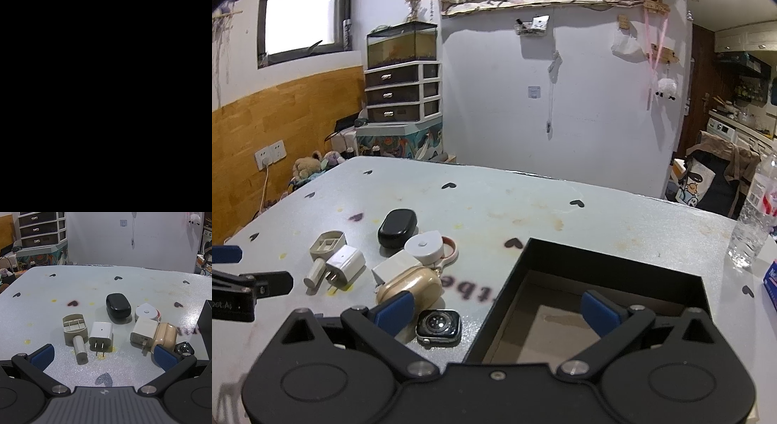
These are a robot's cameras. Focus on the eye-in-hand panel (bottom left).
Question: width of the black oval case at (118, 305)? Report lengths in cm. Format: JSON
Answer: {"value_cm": 5.4}

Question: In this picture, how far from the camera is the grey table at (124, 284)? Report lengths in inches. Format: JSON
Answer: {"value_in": 18.8}

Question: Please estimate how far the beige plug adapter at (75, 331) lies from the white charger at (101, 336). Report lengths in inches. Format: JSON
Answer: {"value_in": 2.2}

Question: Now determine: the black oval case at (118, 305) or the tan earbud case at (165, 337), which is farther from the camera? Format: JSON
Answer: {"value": "black oval case"}

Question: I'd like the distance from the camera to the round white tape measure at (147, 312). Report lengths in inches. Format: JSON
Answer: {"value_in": 12.7}

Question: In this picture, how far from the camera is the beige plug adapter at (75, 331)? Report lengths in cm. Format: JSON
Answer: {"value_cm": 29.0}

